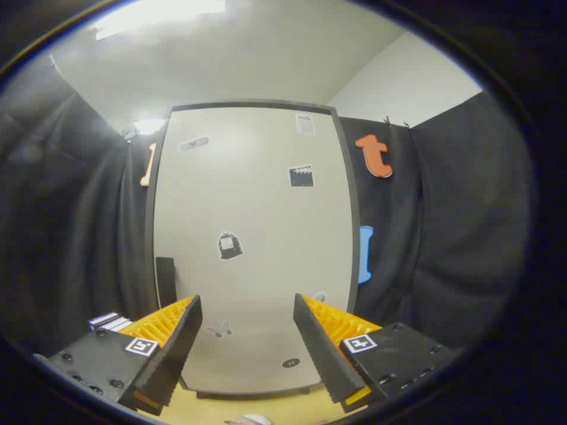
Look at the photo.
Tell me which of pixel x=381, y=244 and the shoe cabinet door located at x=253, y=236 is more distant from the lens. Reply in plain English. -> Comparing pixel x=381, y=244 with the shoe cabinet door located at x=253, y=236, the object at greater depth is pixel x=381, y=244.
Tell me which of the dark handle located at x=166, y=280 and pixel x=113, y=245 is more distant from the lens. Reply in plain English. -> Comparing the dark handle located at x=166, y=280 with pixel x=113, y=245, the object at greater depth is pixel x=113, y=245.
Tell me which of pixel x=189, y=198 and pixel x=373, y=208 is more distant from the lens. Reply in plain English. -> Comparing pixel x=189, y=198 with pixel x=373, y=208, the object at greater depth is pixel x=373, y=208.
